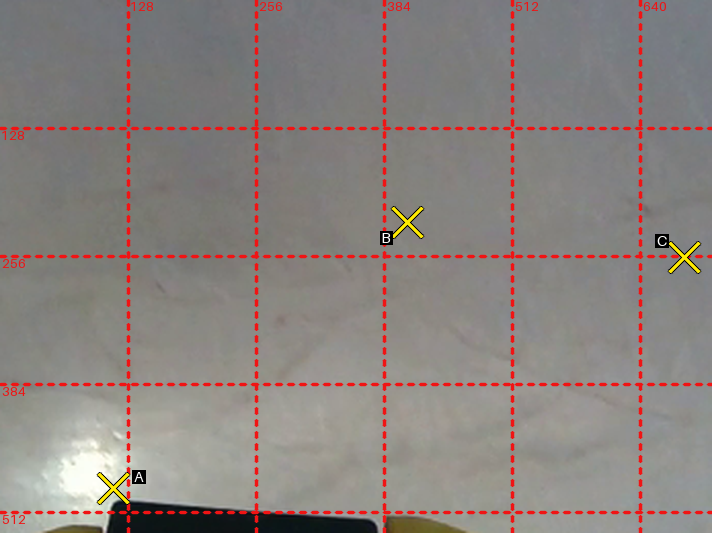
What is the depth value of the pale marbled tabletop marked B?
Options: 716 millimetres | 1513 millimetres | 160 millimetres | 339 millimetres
160 millimetres
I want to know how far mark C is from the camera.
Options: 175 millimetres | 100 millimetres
175 millimetres
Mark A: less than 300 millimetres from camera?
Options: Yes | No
Yes
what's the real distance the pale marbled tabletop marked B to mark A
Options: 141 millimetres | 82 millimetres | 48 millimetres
82 millimetres
